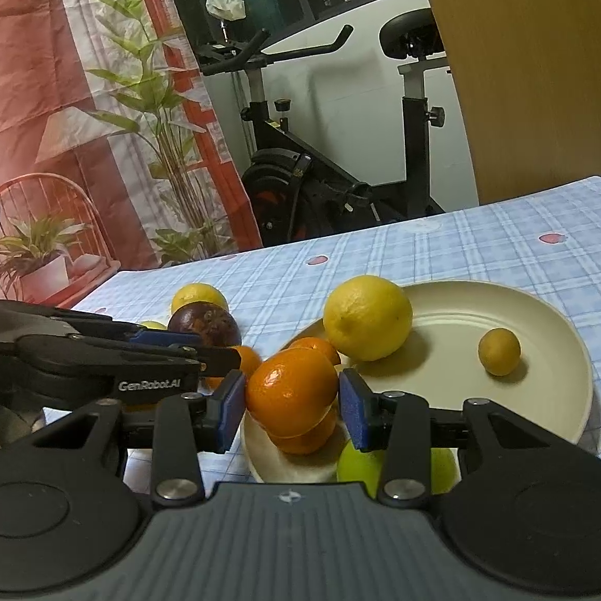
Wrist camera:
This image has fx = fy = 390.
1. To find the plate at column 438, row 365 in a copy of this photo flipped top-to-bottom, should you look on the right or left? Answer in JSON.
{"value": "right"}
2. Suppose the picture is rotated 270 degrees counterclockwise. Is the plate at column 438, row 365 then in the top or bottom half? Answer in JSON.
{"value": "bottom"}
